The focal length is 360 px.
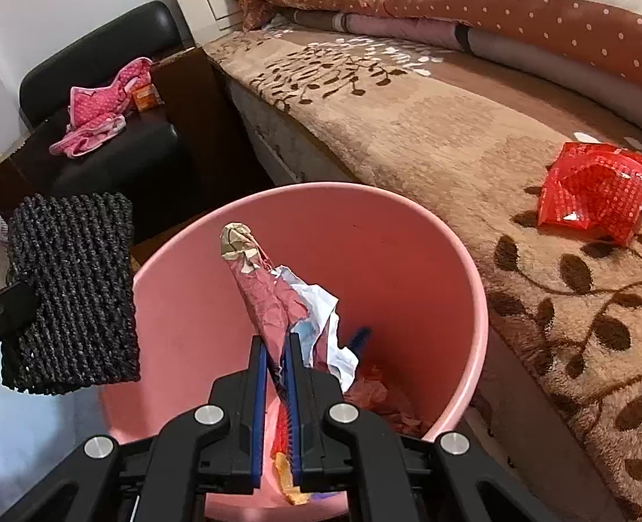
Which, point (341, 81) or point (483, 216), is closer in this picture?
point (483, 216)

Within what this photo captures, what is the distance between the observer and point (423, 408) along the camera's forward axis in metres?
0.304

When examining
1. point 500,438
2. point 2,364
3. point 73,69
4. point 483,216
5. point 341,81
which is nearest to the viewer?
point 2,364

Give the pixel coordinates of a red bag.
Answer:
(597, 193)

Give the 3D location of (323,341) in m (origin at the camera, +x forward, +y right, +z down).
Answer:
(0.123, 0.001, 0.028)

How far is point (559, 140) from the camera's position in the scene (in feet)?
0.798

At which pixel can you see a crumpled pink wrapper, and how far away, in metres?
(261, 285), 0.130 metres

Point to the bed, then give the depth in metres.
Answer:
[452,141], 0.292 metres

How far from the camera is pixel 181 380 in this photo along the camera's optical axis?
0.244 metres

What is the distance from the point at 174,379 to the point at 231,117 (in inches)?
38.76

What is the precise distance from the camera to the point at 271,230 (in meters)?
0.275

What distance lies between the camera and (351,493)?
0.219 feet

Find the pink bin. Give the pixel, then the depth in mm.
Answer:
[452,269], 190 mm

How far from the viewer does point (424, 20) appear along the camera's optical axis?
0.470 meters

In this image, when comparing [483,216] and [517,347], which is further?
[483,216]

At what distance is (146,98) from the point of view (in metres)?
1.134

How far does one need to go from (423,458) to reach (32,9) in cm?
198.9

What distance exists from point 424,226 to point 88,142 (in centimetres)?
121.4

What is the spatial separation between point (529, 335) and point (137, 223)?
1206 millimetres

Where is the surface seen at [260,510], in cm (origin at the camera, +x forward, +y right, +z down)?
(11.1, -2.0, 9.6)

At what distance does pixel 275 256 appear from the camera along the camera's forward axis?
0.949ft
